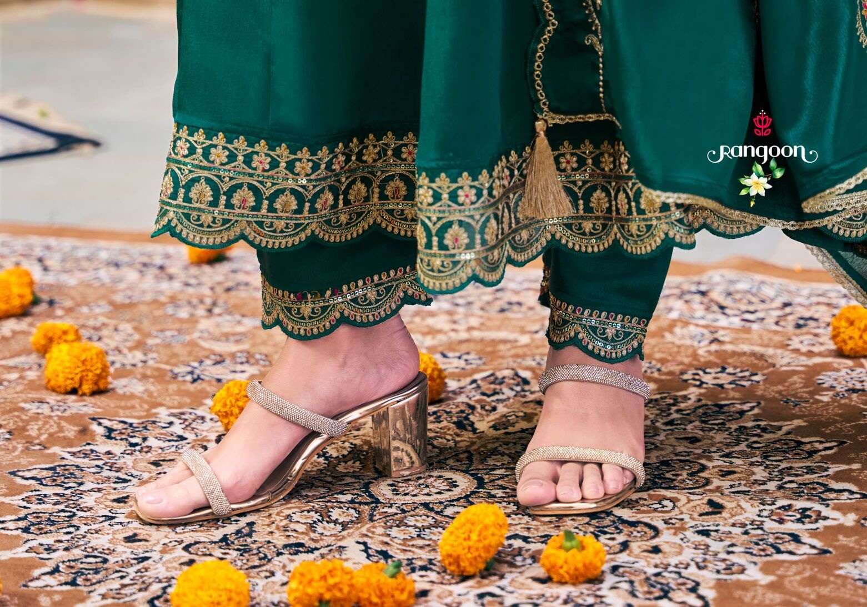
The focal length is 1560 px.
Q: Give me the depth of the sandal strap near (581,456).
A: 1.159 m
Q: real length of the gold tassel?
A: 0.069 m
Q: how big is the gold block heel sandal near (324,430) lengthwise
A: 0.235 m
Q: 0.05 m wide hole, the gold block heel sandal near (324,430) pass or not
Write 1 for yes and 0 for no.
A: 0
